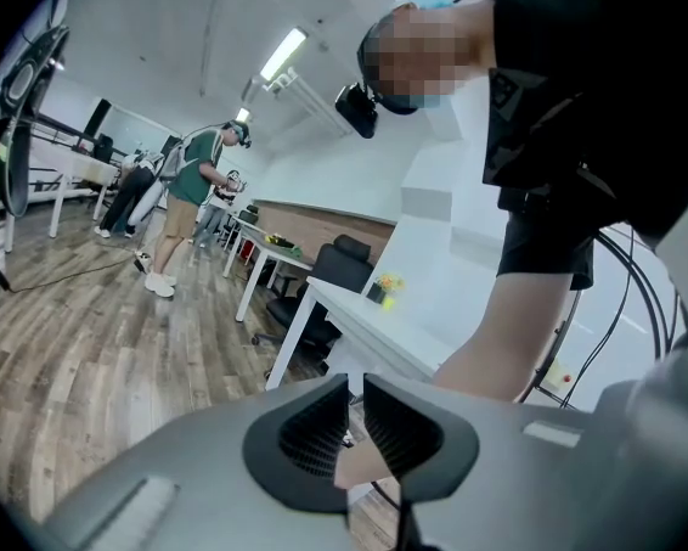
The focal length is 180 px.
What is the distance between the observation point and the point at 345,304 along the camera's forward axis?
0.77 meters

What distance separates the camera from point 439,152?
1.15m

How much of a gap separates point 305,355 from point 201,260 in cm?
213.4

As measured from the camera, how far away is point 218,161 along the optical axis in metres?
1.28

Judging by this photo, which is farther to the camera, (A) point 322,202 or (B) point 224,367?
(A) point 322,202

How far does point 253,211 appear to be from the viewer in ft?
14.08

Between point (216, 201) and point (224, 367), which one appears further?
point (216, 201)

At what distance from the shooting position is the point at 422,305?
3.814 feet

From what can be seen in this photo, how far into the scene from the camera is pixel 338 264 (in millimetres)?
1644

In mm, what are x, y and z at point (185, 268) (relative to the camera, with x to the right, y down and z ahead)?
(-1951, -108, 1897)

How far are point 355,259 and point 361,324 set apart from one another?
101.6 centimetres

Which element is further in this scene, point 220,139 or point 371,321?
point 220,139

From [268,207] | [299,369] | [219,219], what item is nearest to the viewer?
[299,369]

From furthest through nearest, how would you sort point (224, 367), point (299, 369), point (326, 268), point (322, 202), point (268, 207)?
point (268, 207), point (322, 202), point (326, 268), point (299, 369), point (224, 367)

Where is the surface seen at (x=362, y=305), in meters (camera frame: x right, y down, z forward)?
(0.095, 0.154, 0.916)

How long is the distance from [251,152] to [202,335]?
4.76 metres

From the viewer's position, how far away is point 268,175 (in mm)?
4307

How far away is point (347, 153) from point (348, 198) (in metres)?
0.88

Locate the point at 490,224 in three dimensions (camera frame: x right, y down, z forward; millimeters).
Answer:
(954, -348, 991)

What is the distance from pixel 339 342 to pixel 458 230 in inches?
49.19

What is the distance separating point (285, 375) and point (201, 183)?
5.393 feet

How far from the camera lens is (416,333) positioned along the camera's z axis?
893mm

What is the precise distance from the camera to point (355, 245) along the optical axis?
1662 millimetres
